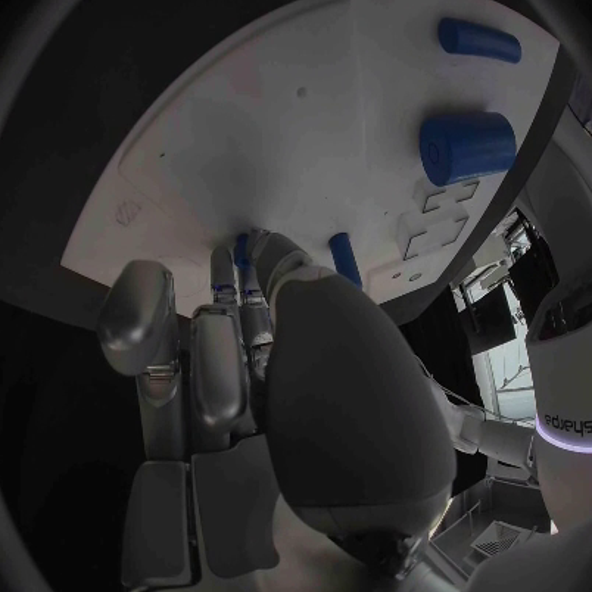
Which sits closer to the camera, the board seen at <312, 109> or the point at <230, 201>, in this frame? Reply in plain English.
The board seen at <312, 109>, I think.

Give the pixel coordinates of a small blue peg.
<243, 245>

